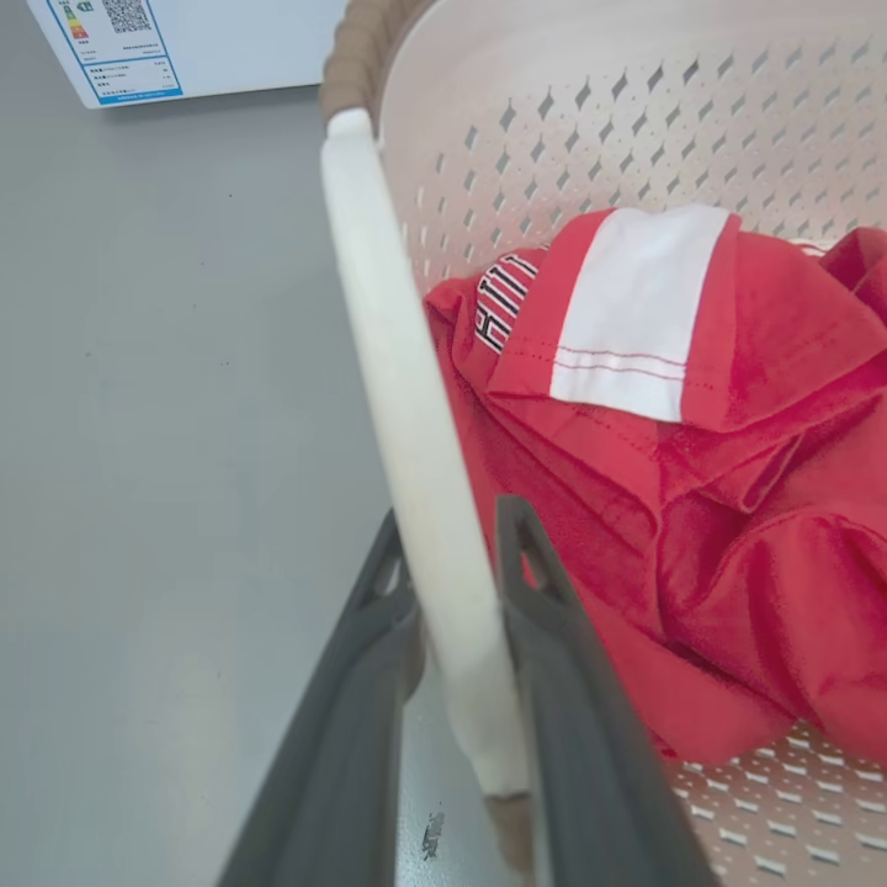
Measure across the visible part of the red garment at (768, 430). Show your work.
Physical span ≈ 14.9 cm
Edges: (739, 754), (786, 243)
Span in pixels = sqrt((786 - 739)^2 + (754 - 243)^2) = 513 px
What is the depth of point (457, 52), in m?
0.154
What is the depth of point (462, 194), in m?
0.191
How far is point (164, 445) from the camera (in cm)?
24.2
